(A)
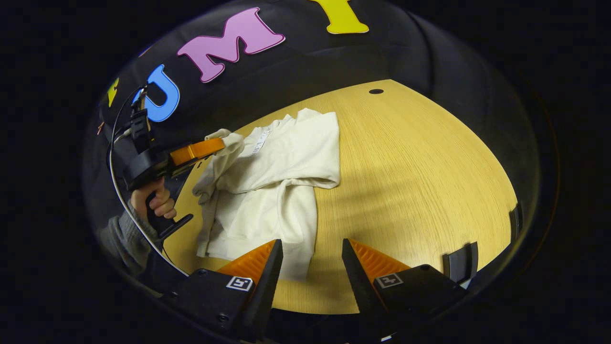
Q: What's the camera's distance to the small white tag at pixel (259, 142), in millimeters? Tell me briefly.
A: It's roughly 493 mm from the lens.
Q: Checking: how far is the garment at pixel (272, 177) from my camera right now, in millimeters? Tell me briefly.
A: I'd estimate 301 mm.
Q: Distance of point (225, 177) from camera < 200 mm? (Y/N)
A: N
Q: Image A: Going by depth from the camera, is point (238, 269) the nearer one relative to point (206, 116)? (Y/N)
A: Y
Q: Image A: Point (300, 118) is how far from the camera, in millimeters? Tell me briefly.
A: Somewhere near 367 mm.
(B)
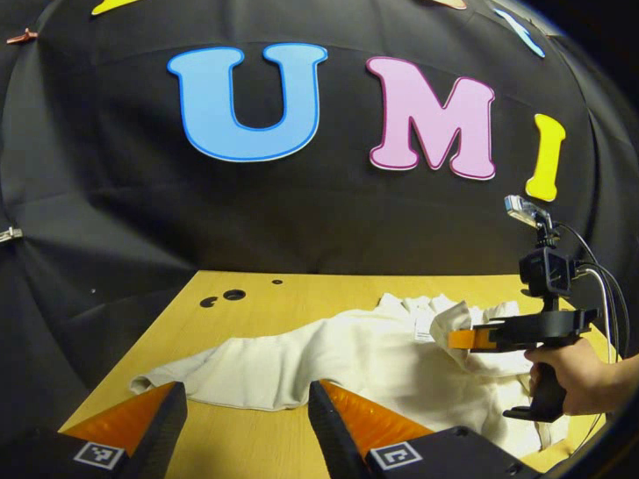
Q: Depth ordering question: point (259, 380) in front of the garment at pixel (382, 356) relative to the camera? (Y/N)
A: Y
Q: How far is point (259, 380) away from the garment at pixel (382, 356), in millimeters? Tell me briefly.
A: ~212 mm
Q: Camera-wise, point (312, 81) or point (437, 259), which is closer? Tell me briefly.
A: Point (312, 81) is nearer.
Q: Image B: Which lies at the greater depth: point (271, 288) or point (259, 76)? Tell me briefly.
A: Point (271, 288) is the farther one.
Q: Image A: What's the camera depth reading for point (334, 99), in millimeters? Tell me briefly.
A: I'd estimate 494 mm.
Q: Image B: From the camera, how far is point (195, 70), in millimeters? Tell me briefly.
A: Maybe 459 mm.
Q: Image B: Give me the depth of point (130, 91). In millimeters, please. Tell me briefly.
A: 449 mm, roughly.
